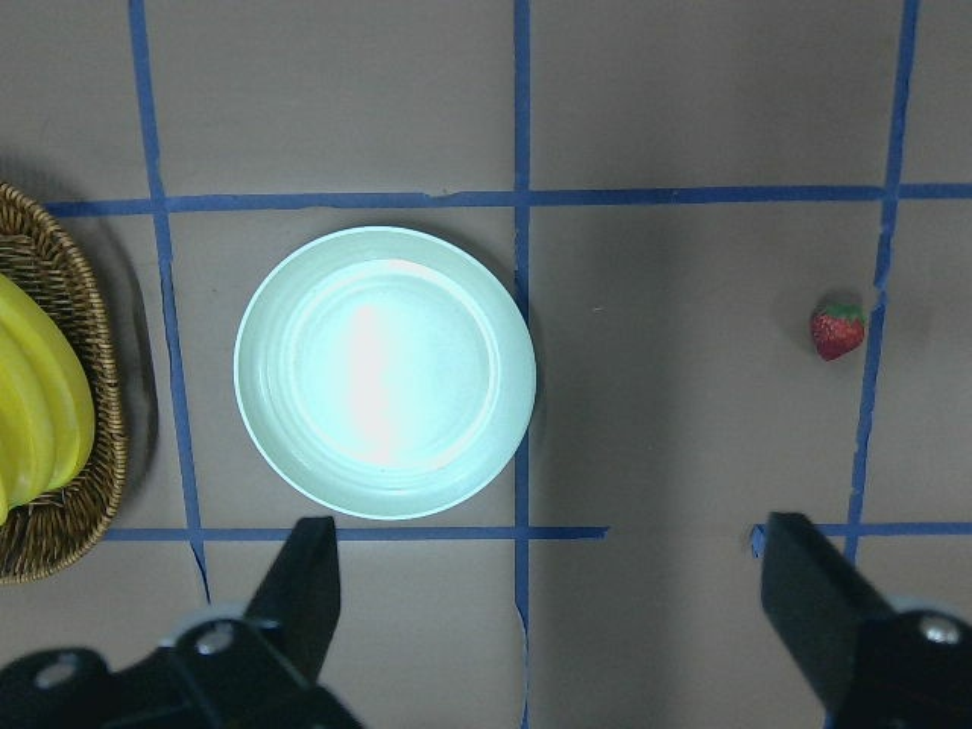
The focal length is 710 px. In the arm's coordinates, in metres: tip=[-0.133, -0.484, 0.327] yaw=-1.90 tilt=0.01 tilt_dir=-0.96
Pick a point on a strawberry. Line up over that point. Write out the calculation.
Strawberry: pixel (836, 322)
Where the gripper would land: (523, 329)
Gap right in the picture ≈ 0.197 m
Gap up in the picture ≈ 0.001 m
Picture right, in the arm's axes = (cos(yaw), sin(yaw)) = (cos(-1.90), sin(-1.90)) = (-0.323, -0.946)
Picture up, in the arm's axes = (-sin(yaw), cos(yaw)) = (0.946, -0.323)
Move = gap right × picture right + gap up × picture up = 0.197 × (-0.323, -0.946) + 0.001 × (0.946, -0.323) = (-0.063, -0.187) m
Goal = tip + move = (-0.133, -0.484) + (-0.063, -0.187) = (-0.196, -0.671) m
Distance to move = √((-0.063)² + (-0.187)²) = 0.197 m
Already lined up (within 0.02 m)? 0.197 ≥ 0.02, so no
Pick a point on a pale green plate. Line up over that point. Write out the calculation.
Pale green plate: pixel (386, 365)
Where the gripper would land: (523, 329)
Gap right in the picture ≈ -0.092 m
Gap up in the picture ≈ -0.025 m
Picture right, in the arm's axes = (cos(yaw), sin(yaw)) = (cos(-1.90), sin(-1.90)) = (-0.323, -0.946)
Picture up, in the arm's axes = (-sin(yaw), cos(yaw)) = (0.946, -0.323)
Move = gap right × picture right + gap up × picture up = -0.092 × (-0.323, -0.946) + (-0.025) × (0.946, -0.323) = (0.006, 0.095) m
Goal = tip + move = (-0.133, -0.484) + (0.006, 0.095) = (-0.127, -0.389) m
Distance to move = √(0.006² + 0.095²) = 0.095 m
Already lined up (within 0.02 m)? 0.095 ≥ 0.02, so no
